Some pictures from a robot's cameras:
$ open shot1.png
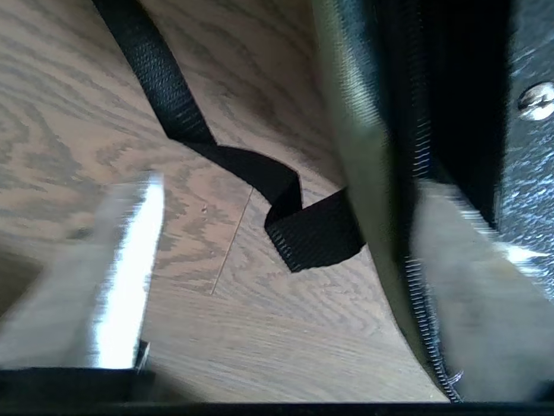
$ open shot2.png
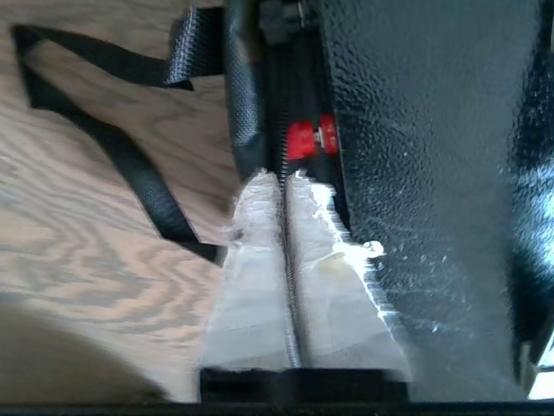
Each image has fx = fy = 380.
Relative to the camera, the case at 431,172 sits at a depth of 13.1 cm.
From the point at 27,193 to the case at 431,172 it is 32.2 cm.
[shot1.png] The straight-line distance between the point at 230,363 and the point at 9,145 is 28.4 cm.
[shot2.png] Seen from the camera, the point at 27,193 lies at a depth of 31.1 cm.
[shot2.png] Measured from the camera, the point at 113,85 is 27.1 cm away.
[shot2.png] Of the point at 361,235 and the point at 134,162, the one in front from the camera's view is the point at 361,235.
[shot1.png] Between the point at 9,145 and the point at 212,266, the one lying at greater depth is the point at 212,266.
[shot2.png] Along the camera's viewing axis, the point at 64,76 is 26.8 cm out.
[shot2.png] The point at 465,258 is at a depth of 14.5 cm.
